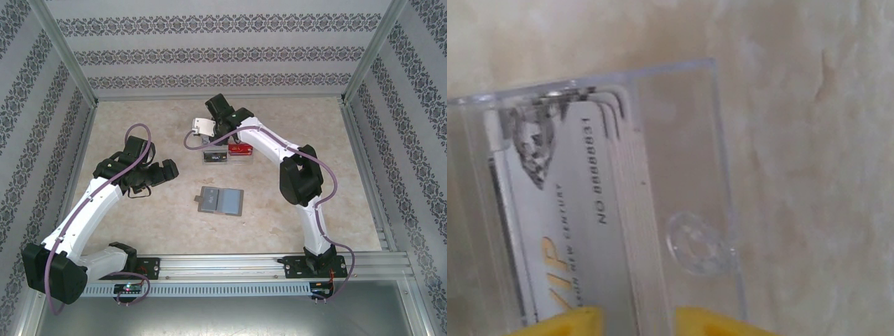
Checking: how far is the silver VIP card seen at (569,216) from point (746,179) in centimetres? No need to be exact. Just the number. 15
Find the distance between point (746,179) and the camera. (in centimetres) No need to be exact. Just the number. 25
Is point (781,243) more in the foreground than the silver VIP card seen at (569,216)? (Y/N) N
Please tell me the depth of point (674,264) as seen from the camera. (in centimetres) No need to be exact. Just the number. 23
